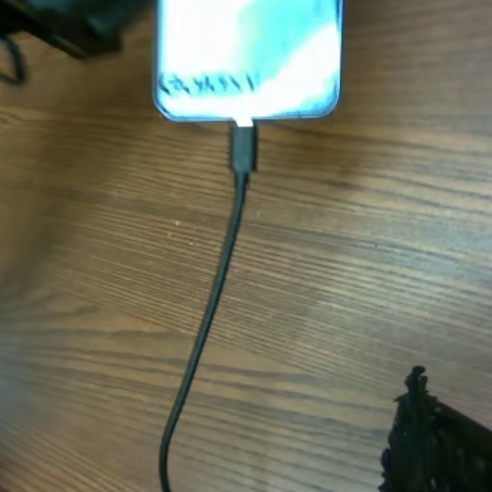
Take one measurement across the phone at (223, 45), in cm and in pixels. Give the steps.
Actual size ≈ 7.4 cm
Edge pixels: (157, 45), (342, 45)
Size in the image = 342 - 157 = 185 px
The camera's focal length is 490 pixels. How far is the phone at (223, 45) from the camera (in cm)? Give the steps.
Depth = focal length × actual size / size in the image = 490 × 7.4 / 185 = 19.6 cm
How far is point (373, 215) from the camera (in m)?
0.298
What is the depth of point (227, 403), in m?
0.334
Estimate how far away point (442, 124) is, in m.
0.284
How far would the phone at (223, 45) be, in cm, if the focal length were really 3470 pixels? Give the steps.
Depth = focal length × actual size / size in the image = 3470 × 7.4 / 185 = 138.8 cm
